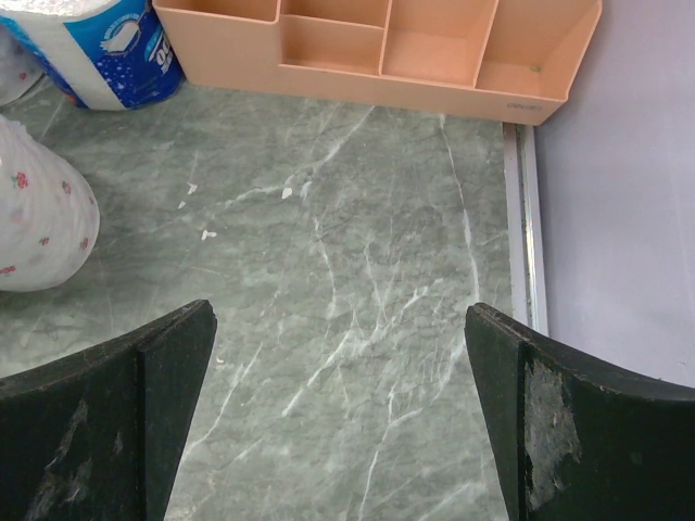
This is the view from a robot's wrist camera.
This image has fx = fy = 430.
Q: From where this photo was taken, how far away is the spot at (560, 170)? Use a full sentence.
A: The camera is separated from the spot at (560, 170) by 0.387 metres.
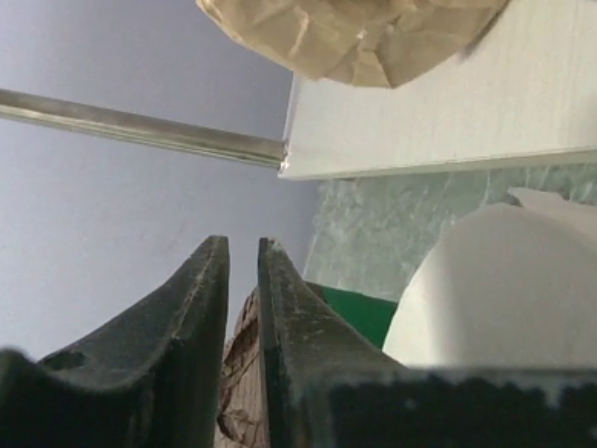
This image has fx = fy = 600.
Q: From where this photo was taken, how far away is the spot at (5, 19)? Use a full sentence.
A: The camera is separated from the spot at (5, 19) by 0.586 metres.
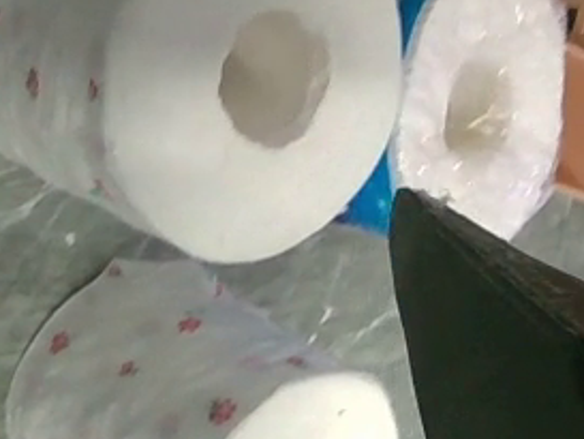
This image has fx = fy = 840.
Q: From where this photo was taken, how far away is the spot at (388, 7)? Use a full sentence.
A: The camera is separated from the spot at (388, 7) by 0.260 metres.
